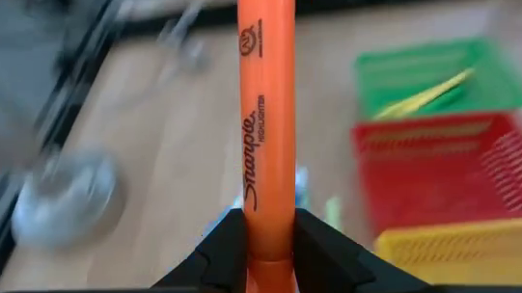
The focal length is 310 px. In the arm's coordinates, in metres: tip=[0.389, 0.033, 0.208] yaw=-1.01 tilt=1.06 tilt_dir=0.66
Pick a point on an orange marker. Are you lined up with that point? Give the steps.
Orange marker: at (264, 124)
Going straight down, the gripper lands at: (264, 220)
Gap right in the image ≈ 0.004 m
Gap up in the image ≈ 0.013 m
Image right, in the arm's axes = (cos(yaw), sin(yaw)) = (cos(-1.01), sin(-1.01)) = (0.532, -0.847)
Image up, in the arm's axes = (-sin(yaw), cos(yaw)) = (0.847, 0.532)
Move = gap right · image right + gap up · image up = 0.004 · (0.532, -0.847) + 0.013 · (0.847, 0.532) = (0.013, 0.004) m
New position = tip + move = (0.389, 0.033) + (0.013, 0.004) = (0.402, 0.037) m
Length of the move = √(0.013² + 0.004²) = 0.014 m
Lined up (within 0.02 m)? 0.014 < 0.02, so yes
